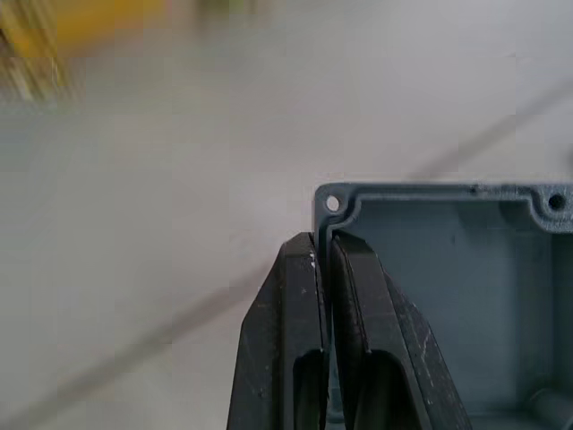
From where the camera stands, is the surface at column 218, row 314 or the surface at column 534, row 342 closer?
The surface at column 534, row 342

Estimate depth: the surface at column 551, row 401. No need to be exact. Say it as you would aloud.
Ten centimetres

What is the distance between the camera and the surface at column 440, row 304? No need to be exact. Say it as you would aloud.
Ten centimetres

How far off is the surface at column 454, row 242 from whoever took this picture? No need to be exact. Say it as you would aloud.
Ten centimetres

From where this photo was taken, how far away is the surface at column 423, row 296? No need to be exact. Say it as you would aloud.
Ten centimetres

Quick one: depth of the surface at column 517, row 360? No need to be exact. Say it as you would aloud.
Ten centimetres

